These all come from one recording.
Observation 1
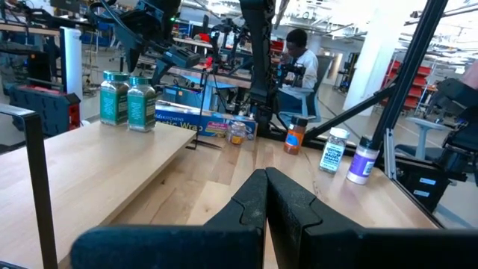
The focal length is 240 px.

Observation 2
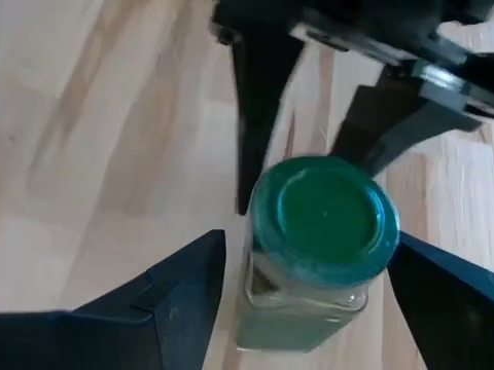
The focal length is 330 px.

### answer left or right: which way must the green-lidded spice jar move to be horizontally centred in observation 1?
Right

